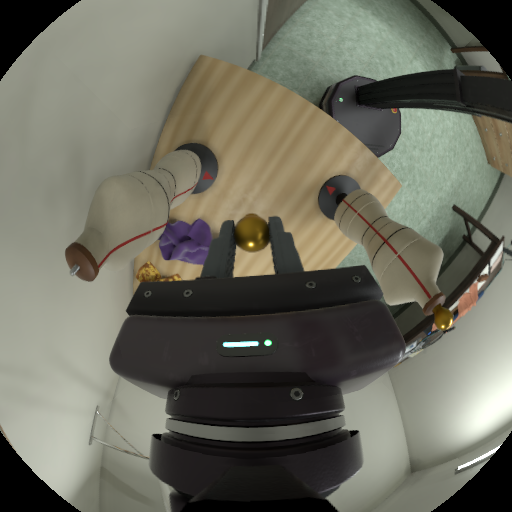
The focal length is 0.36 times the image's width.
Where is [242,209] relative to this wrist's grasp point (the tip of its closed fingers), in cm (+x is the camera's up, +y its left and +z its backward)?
(10.9, 3.5, -36.1)

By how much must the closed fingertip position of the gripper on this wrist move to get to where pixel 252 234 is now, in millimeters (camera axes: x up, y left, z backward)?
(-8, -1, 23)

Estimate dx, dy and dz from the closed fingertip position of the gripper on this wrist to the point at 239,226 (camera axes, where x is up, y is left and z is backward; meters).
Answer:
(-0.002, 0.009, 0.019)

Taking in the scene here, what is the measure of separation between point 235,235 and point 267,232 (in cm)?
2.5

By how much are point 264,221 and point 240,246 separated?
0.091 feet

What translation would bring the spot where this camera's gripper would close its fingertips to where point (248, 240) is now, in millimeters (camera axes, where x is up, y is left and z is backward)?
(-13, 2, 21)

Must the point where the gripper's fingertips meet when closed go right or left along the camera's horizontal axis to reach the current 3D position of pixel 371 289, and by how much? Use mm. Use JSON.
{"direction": "right", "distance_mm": 50}

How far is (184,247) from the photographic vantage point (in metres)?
0.550

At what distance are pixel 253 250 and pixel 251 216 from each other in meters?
0.027

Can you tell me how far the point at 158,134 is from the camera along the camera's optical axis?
0.383m

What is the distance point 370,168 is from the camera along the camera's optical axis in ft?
1.432

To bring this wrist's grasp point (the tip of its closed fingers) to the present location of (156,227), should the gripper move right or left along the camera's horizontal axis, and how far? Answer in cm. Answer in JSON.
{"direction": "left", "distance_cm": 12.2}

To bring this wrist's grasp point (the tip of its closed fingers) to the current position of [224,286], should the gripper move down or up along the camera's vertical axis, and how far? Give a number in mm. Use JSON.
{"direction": "down", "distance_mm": 37}

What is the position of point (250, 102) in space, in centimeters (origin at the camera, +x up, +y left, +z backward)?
(37.2, 1.3, -34.6)

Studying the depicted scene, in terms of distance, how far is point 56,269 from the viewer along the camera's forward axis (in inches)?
7.55

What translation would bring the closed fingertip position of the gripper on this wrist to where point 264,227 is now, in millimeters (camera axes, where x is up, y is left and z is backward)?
(-2, -10, 19)

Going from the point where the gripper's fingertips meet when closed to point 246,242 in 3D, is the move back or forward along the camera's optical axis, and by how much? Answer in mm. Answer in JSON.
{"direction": "back", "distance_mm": 20}

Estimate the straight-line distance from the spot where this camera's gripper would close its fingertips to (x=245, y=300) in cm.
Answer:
10.2

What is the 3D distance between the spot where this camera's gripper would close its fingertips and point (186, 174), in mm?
220

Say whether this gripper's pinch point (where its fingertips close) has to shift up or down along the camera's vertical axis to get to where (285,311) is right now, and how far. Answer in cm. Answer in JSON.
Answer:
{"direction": "down", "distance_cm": 4.4}
